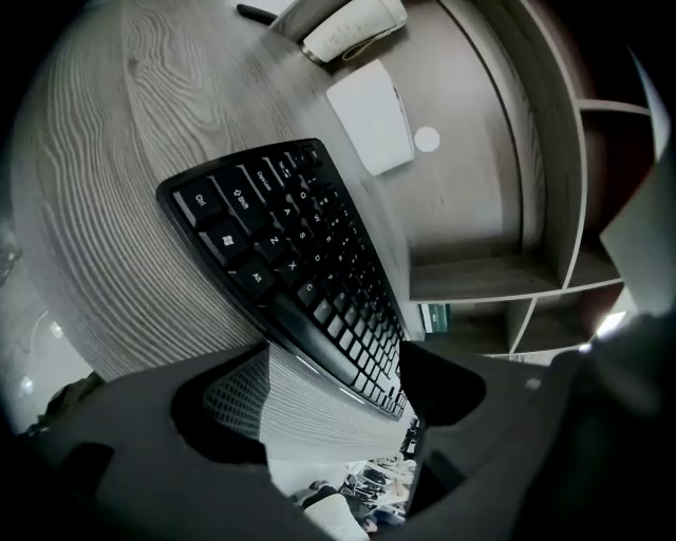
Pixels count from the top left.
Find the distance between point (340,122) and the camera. 198 mm
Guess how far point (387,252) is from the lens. 266 mm
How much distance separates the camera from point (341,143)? 193 mm
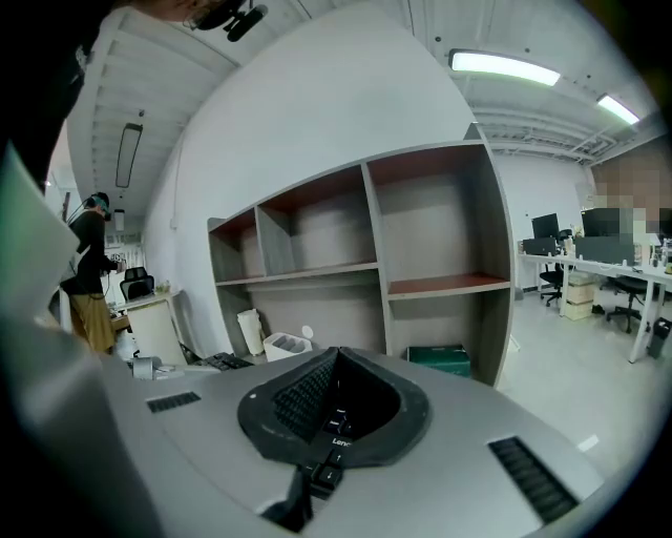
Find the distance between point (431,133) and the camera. 312 mm
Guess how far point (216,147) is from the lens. 661 mm
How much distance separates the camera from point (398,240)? 386 mm
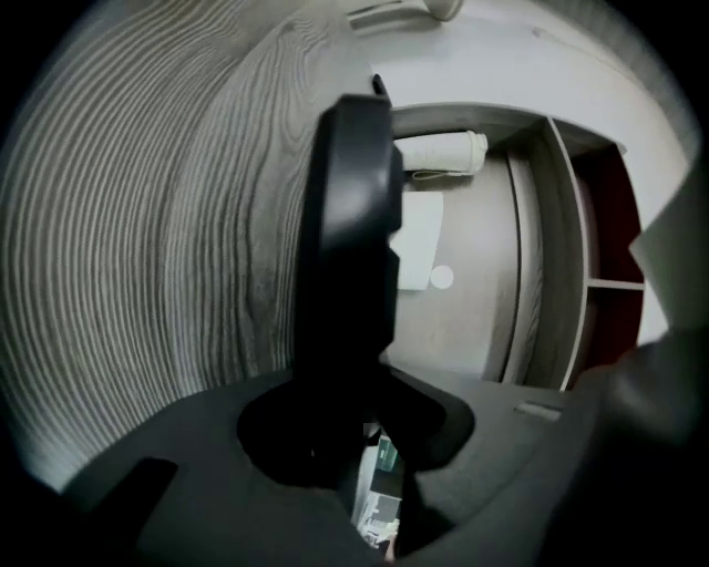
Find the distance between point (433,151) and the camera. 254 mm
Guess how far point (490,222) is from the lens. 279 mm
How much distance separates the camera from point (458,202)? 304 mm
